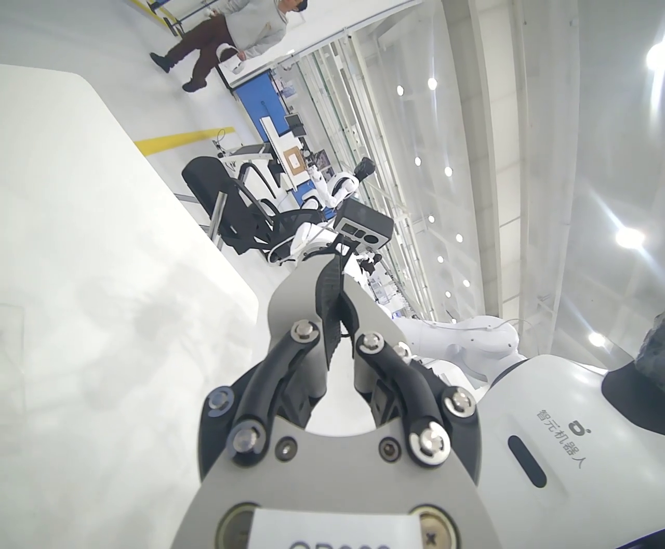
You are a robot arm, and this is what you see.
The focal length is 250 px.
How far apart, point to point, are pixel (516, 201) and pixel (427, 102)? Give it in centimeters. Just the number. 224.8
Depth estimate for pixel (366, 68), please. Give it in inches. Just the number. 183.1
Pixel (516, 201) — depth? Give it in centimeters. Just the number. 380.1
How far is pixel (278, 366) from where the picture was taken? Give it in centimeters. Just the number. 7.8
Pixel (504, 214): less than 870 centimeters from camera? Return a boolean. True
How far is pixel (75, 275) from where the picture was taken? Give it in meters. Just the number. 0.268
